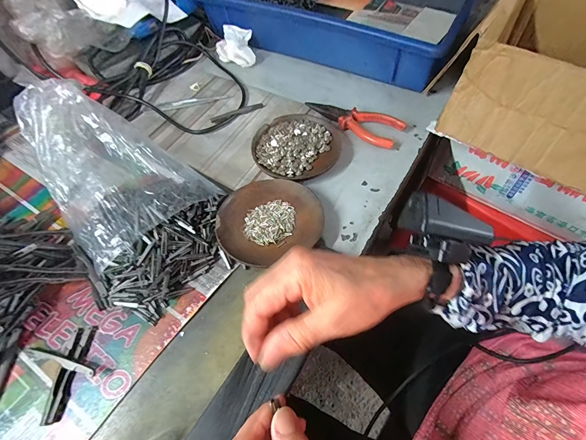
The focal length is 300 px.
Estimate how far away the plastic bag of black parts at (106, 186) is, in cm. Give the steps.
Opposite edges: (14, 113), (218, 260)
True size parallel to the image plane ≈ 27.2 cm
Apparent size = √((218 - 14)² + (260 - 113)²) = 251 px
Depth = focal length · true size / apparent size = 300 · 27.2 / 251 = 32.5 cm
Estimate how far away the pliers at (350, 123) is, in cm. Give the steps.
Opposite edges: (305, 102), (401, 131)
True size parallel to the image plane ≈ 14.0 cm
Apparent size = √((401 - 305)² + (131 - 102)²) = 100 px
Depth = focal length · true size / apparent size = 300 · 14.0 / 100 = 42.0 cm
